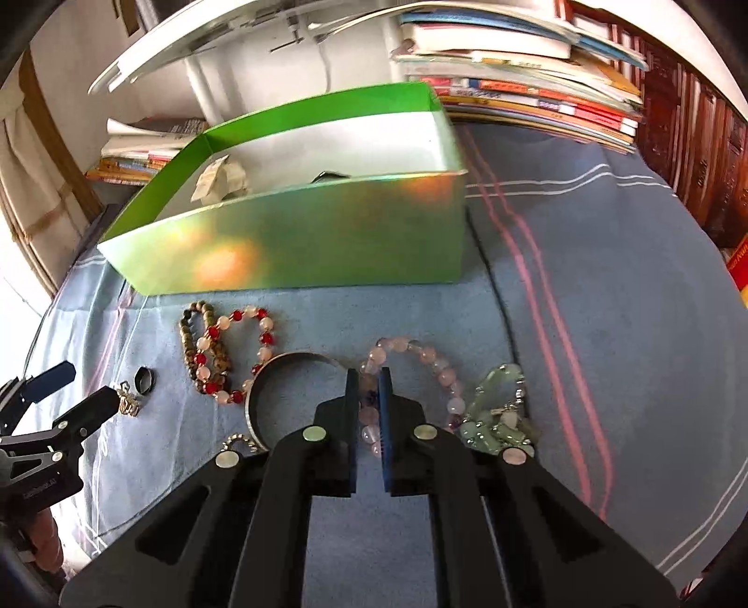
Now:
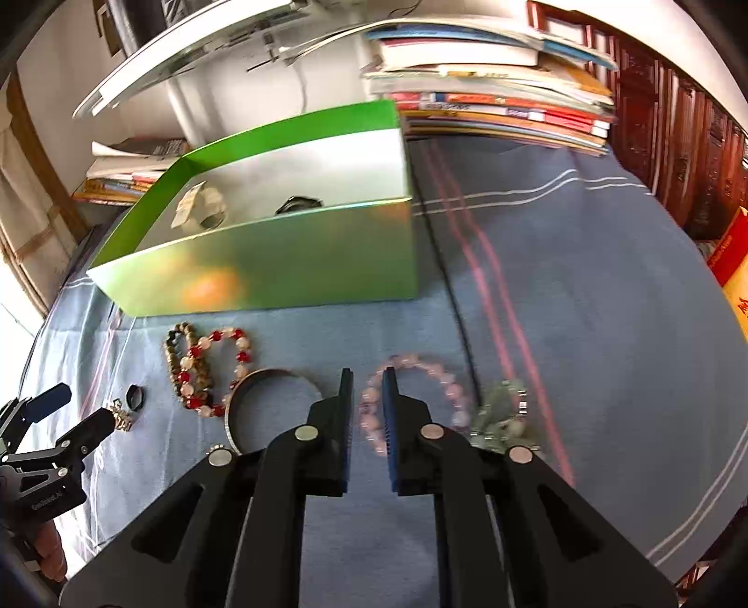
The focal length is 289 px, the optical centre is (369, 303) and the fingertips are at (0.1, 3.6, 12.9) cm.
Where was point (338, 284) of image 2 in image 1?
[376, 263]
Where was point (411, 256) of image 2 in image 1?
[455, 235]
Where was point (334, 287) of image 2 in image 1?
[371, 266]
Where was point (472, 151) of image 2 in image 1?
[504, 140]
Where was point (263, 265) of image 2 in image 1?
[291, 239]
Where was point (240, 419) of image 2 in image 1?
[262, 407]
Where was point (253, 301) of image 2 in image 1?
[279, 279]
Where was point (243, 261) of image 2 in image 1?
[269, 235]
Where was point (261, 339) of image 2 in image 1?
[287, 320]
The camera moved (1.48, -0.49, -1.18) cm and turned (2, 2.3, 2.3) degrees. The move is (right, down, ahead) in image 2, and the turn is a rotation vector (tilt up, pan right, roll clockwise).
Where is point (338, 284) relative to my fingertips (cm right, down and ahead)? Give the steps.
In image 1: (376, 263)
Lens distortion: small
Without the rotation = (376, 263) rotated by (-2, -2.3, -2.3) degrees = (363, 273)
Shift in x = 363 − 338 = 25 px
Pixels from centre = 363 − 369 = -6 px
Depth = (focal length × move right − pixels from centre × move ahead) ÷ shift = (289 × 1.48 − (-6) × (-1.18)) ÷ 25 = (427.72 − 7.08) ÷ 25 = 420.64 ÷ 25 = 16.8 cm
Right of the camera = (x − centre x) × depth ÷ focal length = (338 − 369) × 16.8 ÷ 289 = -1.8 cm
Down from the camera = (y − centre y) × depth ÷ focal length = (284 − 303) × 16.8 ÷ 289 = -1.1 cm
Offset = (right, down, depth) − fingertips = (-1.8, -1.1, 16.8) − (0.1, 3.6, 12.9) = (-1.9, -4.7, 3.9) cm
If I closed now, would that point be between the fingertips? no
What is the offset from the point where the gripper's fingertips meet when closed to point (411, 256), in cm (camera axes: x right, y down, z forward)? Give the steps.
In image 1: (455, 235)
Lens distortion: too large to triangulate
Estimated depth ≈ 14.7 cm
Right of the camera = (x − centre x) × depth ÷ focal length = (411 − 369) × 14.7 ÷ 289 = 2.1 cm
Down from the camera = (y − centre y) × depth ÷ focal length = (256 − 303) × 14.7 ÷ 289 = -2.4 cm
Offset = (right, down, depth) − fingertips = (2.1, -2.4, 14.7) − (0.1, 3.6, 12.9) = (2.0, -6.0, 1.8) cm
If I closed now, would that point be between the fingertips? no
